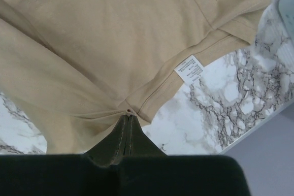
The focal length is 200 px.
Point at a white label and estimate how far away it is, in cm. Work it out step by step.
Position in the image: (192, 69)
Endpoints: (182, 61), (197, 79)
Apparent size = sqrt((197 - 182)^2 + (79 - 61)^2) = 23 px
True size: about 3.0 cm
Distance from the camera = focal length * true size / apparent size = 200 * 3.0 / 23 = 26.1 cm
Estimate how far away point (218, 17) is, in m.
0.24
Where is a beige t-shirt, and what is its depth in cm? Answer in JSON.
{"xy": [91, 42], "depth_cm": 22.5}
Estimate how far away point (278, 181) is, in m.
0.31
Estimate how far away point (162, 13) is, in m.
0.23
